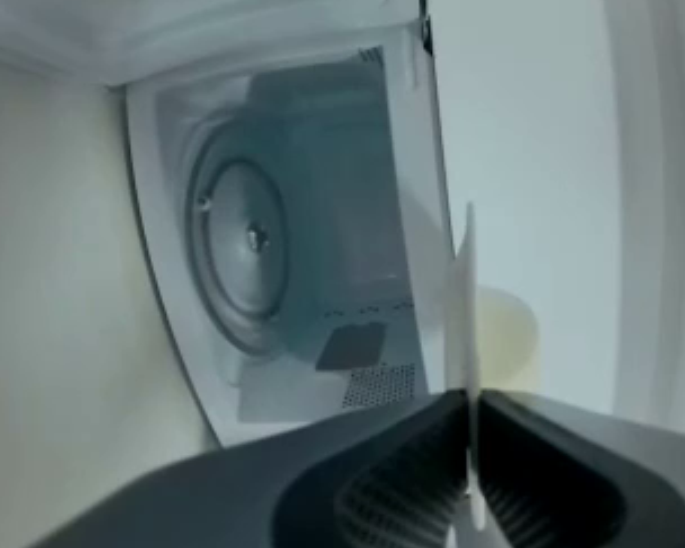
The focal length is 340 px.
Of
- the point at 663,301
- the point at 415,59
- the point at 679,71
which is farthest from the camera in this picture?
the point at 663,301

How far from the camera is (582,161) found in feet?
1.34

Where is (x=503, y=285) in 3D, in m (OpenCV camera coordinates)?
(0.249, 0.023, 0.498)

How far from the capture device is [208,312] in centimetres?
31.6

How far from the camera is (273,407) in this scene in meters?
0.31

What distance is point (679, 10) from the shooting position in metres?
0.26

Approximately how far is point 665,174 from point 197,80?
654 millimetres

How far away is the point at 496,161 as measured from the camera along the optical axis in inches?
17.41

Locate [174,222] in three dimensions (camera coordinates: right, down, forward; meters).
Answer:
(-0.136, -0.038, 0.283)

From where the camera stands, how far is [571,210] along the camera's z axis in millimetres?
436

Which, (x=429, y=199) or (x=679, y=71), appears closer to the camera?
(x=429, y=199)

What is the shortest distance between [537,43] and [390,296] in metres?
0.44

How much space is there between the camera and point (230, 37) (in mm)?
193

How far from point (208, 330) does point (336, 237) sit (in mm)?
225

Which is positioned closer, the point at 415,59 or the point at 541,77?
the point at 415,59

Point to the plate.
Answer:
(467, 301)

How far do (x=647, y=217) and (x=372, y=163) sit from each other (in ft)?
1.53

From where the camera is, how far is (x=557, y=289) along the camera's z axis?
1.577ft
